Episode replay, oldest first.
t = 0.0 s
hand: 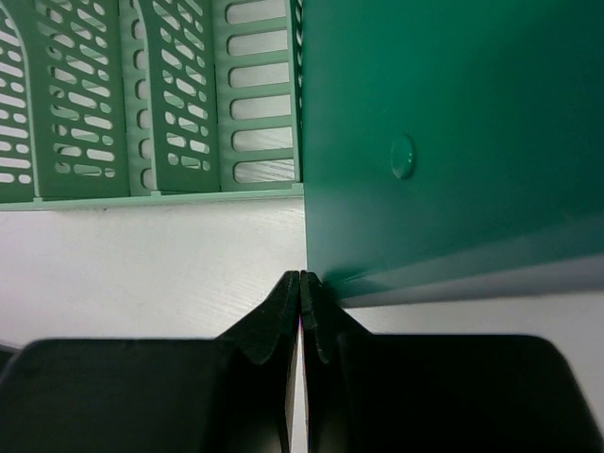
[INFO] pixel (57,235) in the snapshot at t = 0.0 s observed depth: 322 millimetres.
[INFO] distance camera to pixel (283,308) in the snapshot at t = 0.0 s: 97 millimetres.
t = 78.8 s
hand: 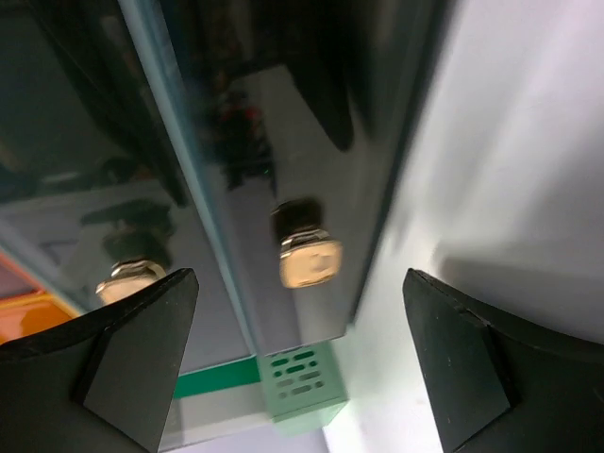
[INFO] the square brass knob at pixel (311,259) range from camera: 171 millimetres.
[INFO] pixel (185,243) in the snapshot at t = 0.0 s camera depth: 297 millimetres.
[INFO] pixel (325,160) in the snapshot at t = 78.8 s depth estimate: 142 millimetres.
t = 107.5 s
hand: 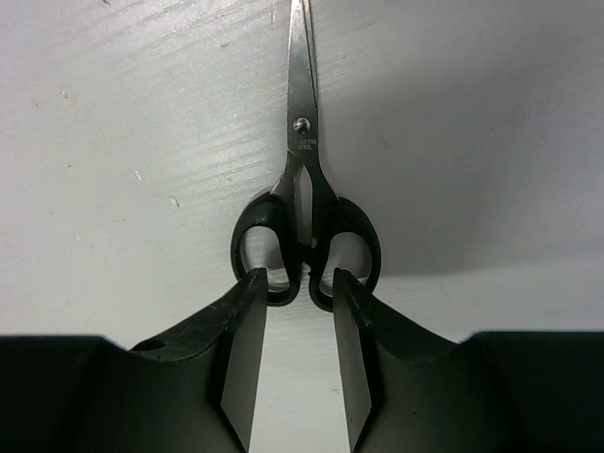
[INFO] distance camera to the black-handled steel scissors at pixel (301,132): 120 millimetres.
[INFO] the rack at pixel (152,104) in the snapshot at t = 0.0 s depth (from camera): 203 millimetres.
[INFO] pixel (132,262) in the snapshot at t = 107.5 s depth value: 163 millimetres.
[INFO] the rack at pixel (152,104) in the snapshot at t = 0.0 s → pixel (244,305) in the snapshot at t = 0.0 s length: 160 millimetres.
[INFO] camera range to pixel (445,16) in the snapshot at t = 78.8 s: 109 millimetres.
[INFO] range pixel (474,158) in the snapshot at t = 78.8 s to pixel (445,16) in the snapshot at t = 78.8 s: 43 millimetres.
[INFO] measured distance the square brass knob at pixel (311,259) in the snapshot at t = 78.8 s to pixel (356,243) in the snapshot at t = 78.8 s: 40 millimetres.
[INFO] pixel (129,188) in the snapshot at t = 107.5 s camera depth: 142 millimetres.
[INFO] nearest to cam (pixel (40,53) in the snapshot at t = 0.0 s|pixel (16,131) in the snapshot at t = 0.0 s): Pixel (40,53) in the snapshot at t = 0.0 s.
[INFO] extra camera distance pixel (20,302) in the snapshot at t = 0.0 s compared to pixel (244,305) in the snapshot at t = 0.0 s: 46 millimetres.
